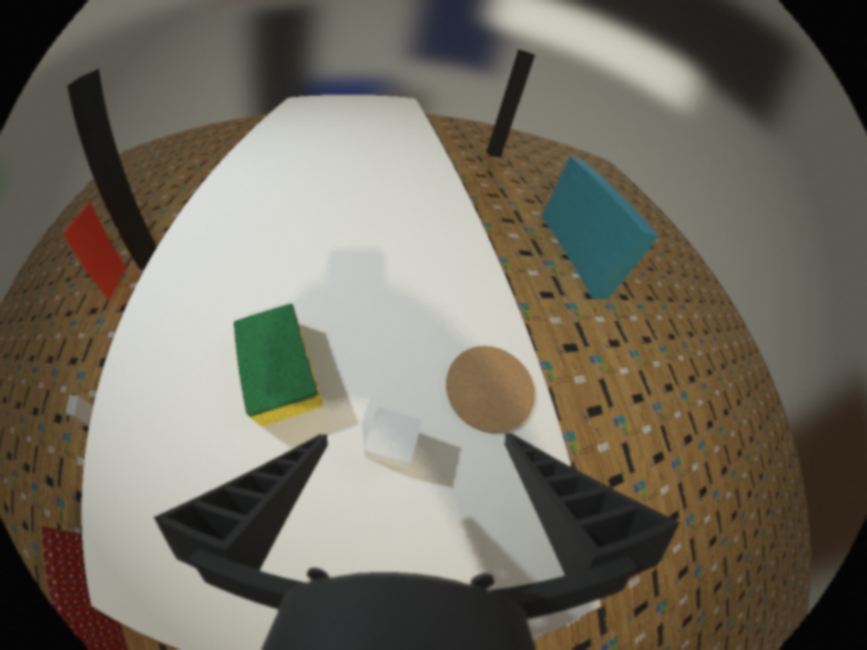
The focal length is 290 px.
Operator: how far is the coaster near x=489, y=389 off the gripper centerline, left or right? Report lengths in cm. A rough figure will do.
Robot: 7 cm to the right
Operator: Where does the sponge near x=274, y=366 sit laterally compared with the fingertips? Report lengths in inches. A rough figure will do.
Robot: 5 in to the left
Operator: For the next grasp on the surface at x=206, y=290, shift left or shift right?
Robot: left
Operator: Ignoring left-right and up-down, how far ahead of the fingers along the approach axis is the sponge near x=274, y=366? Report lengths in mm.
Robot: 79 mm
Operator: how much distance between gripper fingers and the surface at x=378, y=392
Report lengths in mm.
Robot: 123 mm
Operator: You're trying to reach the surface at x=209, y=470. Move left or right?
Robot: left
